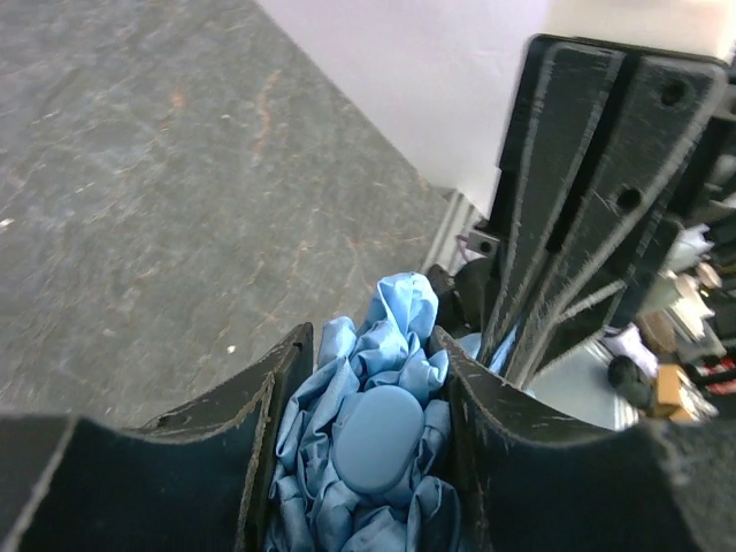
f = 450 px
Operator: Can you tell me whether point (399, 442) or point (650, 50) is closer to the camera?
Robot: Point (399, 442)
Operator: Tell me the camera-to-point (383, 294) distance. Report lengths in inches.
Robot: 5.1 inches
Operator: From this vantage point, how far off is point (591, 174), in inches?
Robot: 6.0 inches
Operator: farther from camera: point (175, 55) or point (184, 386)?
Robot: Point (175, 55)
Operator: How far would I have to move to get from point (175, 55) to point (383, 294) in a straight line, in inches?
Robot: 21.0 inches
